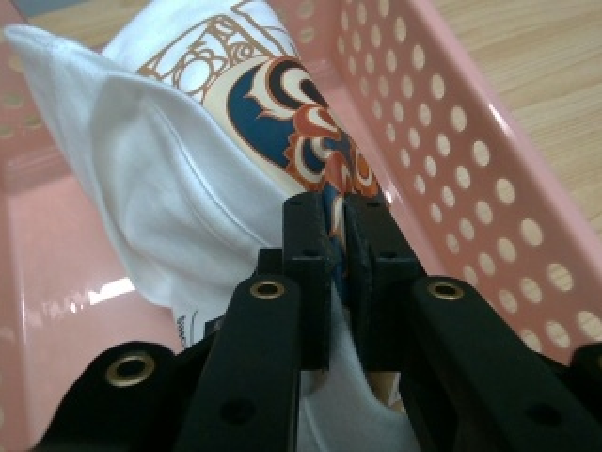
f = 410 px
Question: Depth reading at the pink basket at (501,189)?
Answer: 132 millimetres

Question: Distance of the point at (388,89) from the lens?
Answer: 182 millimetres

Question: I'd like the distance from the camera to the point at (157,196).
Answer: 140 millimetres

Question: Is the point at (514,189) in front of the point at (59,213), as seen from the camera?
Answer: Yes

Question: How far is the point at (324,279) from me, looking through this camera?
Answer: 81 millimetres

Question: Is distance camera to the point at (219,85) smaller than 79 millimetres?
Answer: No

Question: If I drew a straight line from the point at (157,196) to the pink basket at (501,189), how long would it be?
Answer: 115 millimetres

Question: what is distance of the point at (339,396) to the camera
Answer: 87 millimetres

